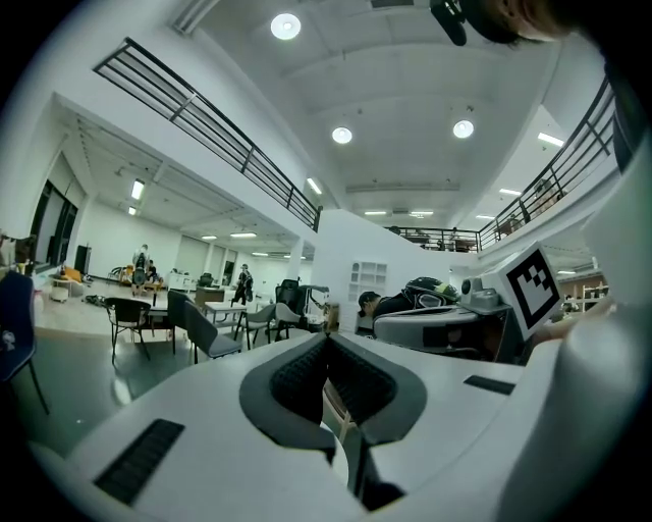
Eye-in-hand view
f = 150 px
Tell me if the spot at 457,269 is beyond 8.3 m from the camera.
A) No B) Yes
A
